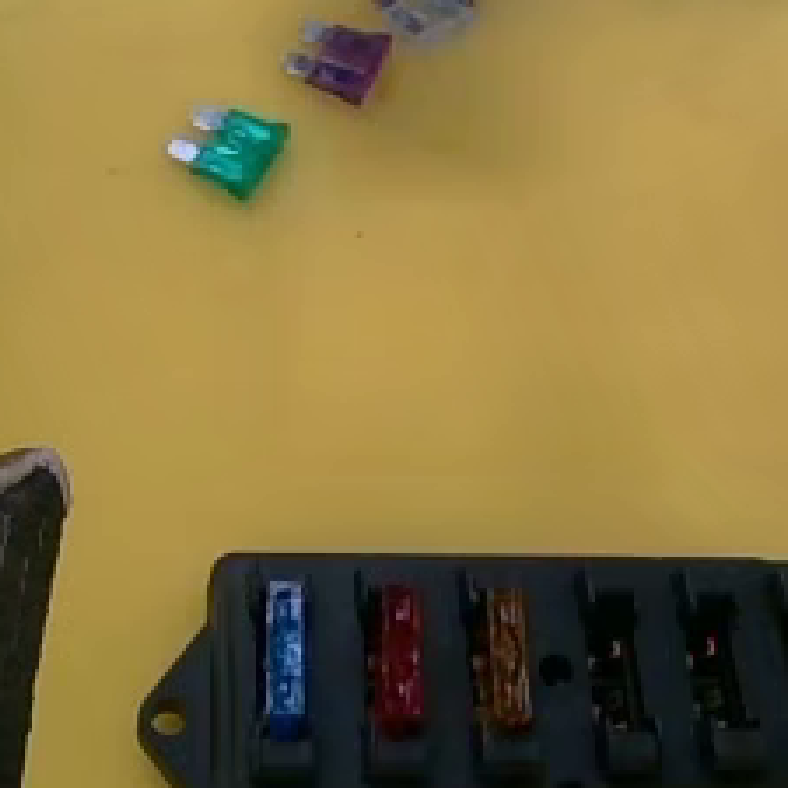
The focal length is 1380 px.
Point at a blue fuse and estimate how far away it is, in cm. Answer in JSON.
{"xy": [281, 597], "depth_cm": 18.6}
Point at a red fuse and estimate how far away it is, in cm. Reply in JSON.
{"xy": [397, 656], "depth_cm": 18.3}
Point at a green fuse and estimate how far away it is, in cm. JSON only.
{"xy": [243, 141], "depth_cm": 25.7}
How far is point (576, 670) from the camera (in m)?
0.189
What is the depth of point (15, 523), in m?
0.093
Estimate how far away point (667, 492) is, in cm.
23.5
